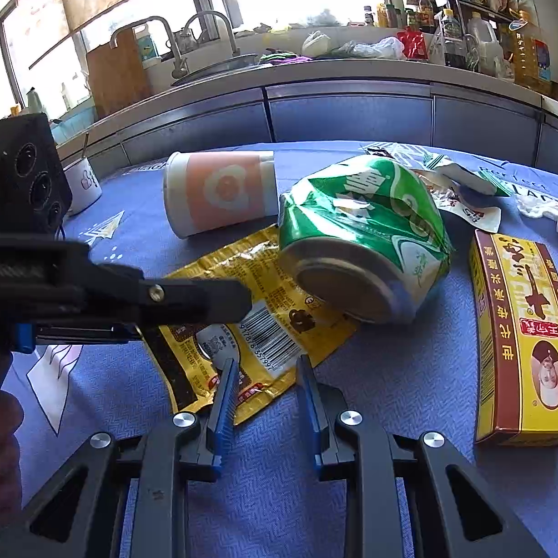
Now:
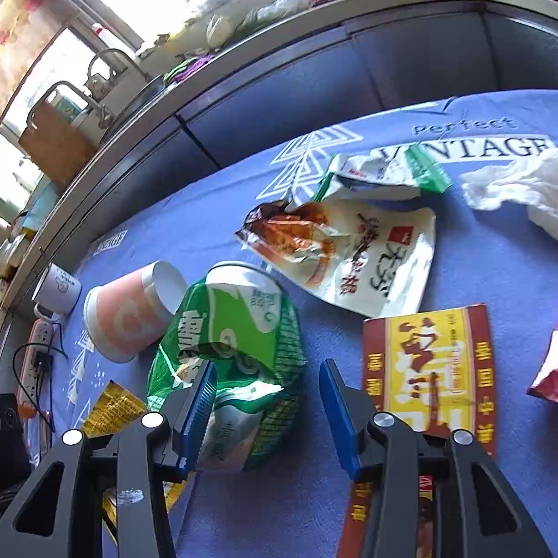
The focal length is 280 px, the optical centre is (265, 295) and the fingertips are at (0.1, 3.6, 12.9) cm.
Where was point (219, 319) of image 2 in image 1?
[402, 185]
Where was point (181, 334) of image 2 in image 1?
[352, 179]
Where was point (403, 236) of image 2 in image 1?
[480, 211]
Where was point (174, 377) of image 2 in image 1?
[334, 207]
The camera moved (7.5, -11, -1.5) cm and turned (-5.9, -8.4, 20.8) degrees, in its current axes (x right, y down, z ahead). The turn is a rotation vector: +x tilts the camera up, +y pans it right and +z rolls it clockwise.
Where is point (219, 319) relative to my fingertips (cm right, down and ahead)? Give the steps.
Same point in image 1: (402, 185)
Lens distortion: too large to triangulate
Estimated depth ≈ 13.1 cm
Right of the camera = (x - centre x) · depth / focal length = (219 - 265) · 13.1 / 280 = -2.2 cm
Down from the camera = (y - centre y) · depth / focal length = (319 - 295) · 13.1 / 280 = 1.1 cm
From the fingertips = (right, down, depth) - fingertips = (-2.2, 1.1, 13.1) - (0.1, 3.6, 12.9) = (-2.3, -2.5, 0.2) cm
Would the fingertips close on that exact spot? no
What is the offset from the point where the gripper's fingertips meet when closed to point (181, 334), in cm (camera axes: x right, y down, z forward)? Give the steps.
Same point in image 1: (352, 179)
Lens distortion: significant, but it mostly cancels in the depth
Corrected for the turn = (352, 179) rotated by (5.9, 8.4, -20.8) degrees = (346, 103)
Shift in y = 103 - 334 = -231 px
Pixels from centre = 103 - 295 = -192 px
Depth = (focal length · move down - pixels from centre · move ahead) / shift = (280 · (-11) - (-192) · (-1.5)) / (-231) = (-3080 - 288) / (-231) = -3368 / (-231) = 14.6 cm
Right of the camera ≈ -4.6 cm
Down from the camera ≈ 2.1 cm
From the fingertips = (right, down, depth) - fingertips = (-4.6, 2.1, 14.6) - (0.1, 3.6, 12.9) = (-4.7, -1.5, 1.7) cm
Would the fingertips close on that exact spot? no
